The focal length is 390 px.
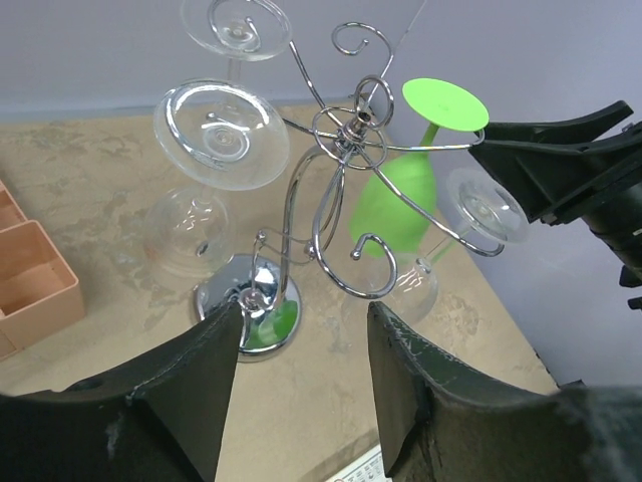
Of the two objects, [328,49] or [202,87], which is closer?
[202,87]

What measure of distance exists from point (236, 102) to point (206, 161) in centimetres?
4.5

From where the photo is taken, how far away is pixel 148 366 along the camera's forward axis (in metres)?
0.085

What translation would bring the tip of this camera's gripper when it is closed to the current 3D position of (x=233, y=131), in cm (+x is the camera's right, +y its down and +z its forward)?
(-4.0, -8.4, 5.4)

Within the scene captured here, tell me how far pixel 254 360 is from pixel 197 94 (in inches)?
14.33

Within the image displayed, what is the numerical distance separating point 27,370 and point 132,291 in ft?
0.416

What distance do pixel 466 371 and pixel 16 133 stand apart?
0.644 meters

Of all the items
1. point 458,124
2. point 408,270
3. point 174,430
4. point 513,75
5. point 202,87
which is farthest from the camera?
point 513,75

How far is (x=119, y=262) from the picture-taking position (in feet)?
1.589

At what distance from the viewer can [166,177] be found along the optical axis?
1.883ft

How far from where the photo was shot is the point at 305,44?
70.4cm

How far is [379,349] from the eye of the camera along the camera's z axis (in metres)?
0.119

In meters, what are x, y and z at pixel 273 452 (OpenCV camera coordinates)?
(-0.061, 0.239, 0.446)

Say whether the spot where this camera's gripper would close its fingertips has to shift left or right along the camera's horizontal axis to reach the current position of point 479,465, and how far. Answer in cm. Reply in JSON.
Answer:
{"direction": "right", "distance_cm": 2.9}

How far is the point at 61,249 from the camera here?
0.464 meters

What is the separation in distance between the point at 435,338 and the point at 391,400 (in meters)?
0.557

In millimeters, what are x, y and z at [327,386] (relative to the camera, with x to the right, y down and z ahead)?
(2, 186, 512)

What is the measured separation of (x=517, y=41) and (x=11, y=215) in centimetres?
76.4

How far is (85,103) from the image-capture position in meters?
0.584

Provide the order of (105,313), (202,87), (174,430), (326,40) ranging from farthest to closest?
(326,40) > (105,313) > (202,87) > (174,430)

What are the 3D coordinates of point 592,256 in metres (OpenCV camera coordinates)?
(0.429, 0.019, 0.622)

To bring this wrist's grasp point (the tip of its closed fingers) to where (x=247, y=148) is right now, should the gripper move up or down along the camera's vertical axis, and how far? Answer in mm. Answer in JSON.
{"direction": "up", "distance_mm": 75}

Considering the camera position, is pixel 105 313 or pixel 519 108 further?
pixel 519 108

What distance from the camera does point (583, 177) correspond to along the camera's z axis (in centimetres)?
29.5

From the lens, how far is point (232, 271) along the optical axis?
1.712 ft

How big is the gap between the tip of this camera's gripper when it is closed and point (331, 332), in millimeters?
419
